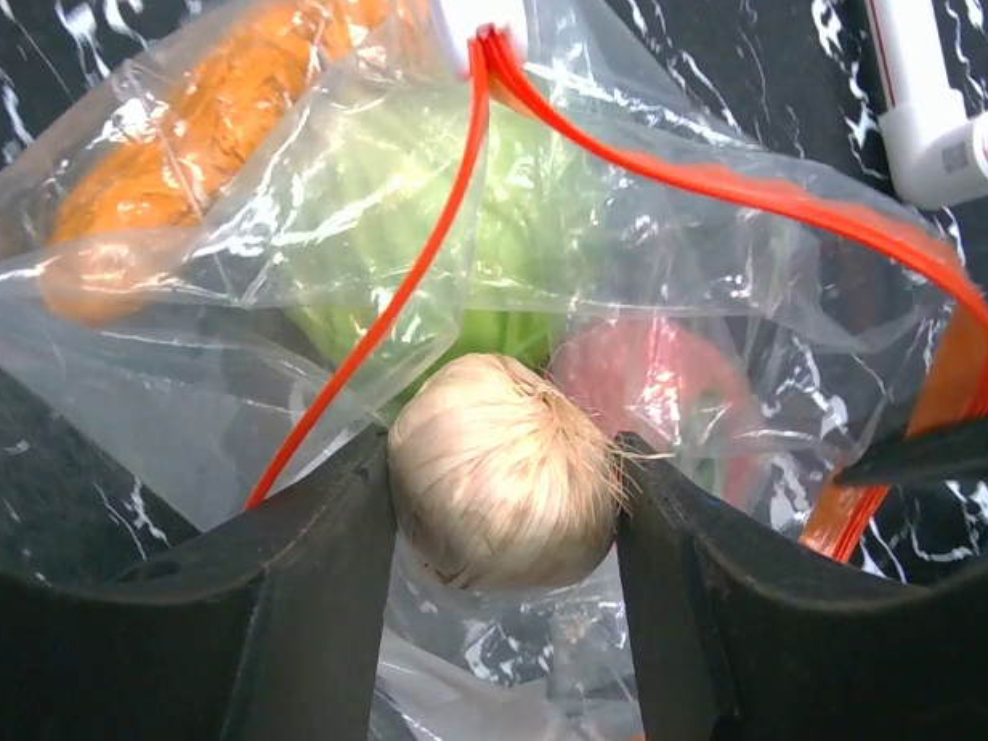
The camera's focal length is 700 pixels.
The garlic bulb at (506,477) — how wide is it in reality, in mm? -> I'd put it at 41 mm.
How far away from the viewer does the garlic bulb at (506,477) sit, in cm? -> 11.6 cm, roughly.
